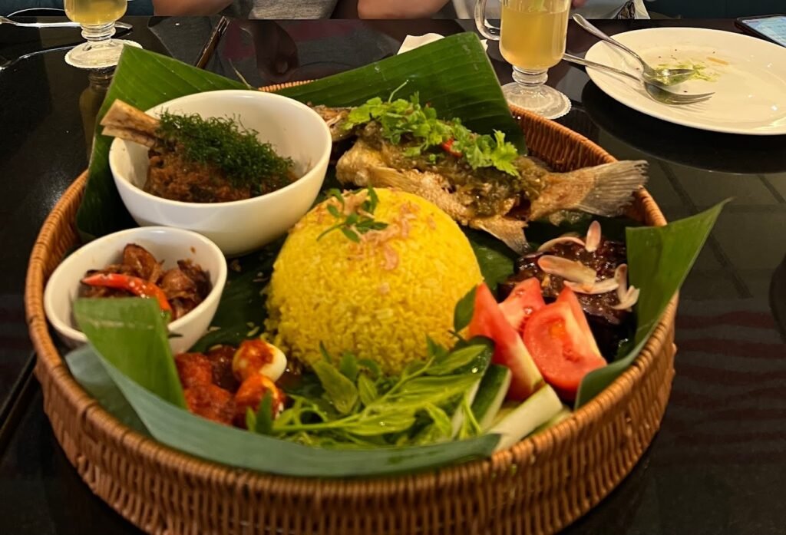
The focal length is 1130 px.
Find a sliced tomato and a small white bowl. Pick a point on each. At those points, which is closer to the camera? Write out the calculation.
Sliced tomato: at (504, 345), depth ≈ 58.7 cm
Small white bowl: at (246, 213), depth ≈ 67.2 cm
Depths: 58.7 < 67.2
Closer: sliced tomato
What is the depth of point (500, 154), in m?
0.75
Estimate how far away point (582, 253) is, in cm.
67.8
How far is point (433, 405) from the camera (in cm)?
55.6
